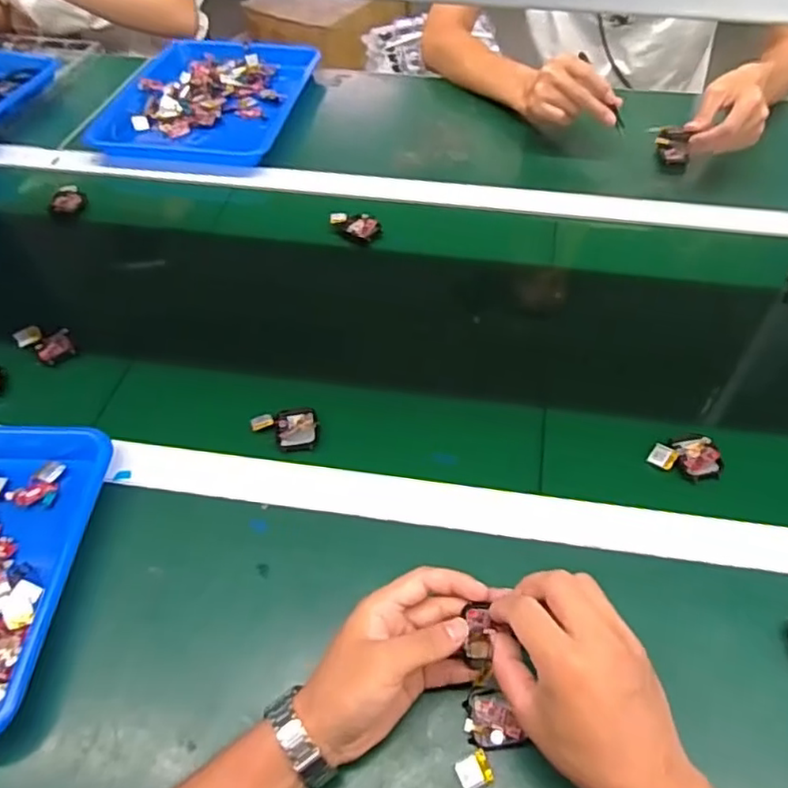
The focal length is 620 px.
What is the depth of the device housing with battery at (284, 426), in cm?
57.4
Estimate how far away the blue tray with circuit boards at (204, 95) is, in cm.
90.5
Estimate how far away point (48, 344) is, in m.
0.621
